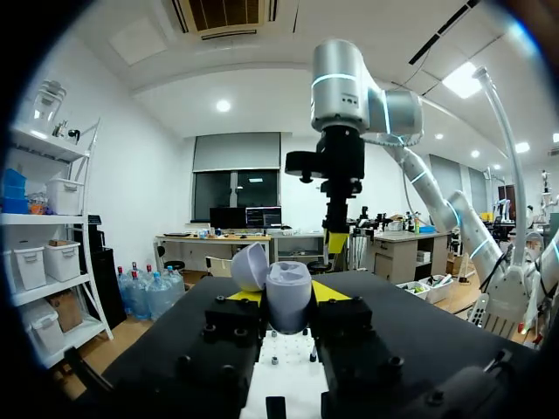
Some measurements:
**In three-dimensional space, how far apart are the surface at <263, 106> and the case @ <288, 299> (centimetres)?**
254.4 centimetres

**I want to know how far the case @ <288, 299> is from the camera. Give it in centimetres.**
9.2 centimetres

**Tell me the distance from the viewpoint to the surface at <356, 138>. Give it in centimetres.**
24.0 centimetres

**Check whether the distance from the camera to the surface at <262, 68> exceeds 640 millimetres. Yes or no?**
yes

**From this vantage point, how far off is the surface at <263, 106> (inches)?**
84.2 inches

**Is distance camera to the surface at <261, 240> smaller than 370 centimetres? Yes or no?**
yes

